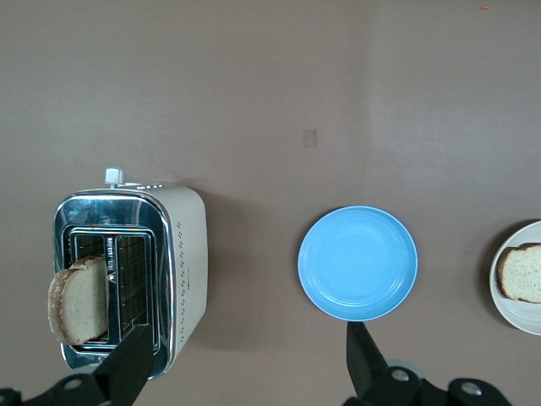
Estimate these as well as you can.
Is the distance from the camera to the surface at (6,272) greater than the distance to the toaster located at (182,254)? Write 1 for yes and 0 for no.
1

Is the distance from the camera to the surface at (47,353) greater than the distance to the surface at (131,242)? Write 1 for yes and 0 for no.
1

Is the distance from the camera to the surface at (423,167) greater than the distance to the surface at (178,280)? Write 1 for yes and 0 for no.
1

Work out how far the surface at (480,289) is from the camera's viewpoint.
564 mm

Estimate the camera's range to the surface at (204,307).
568 mm

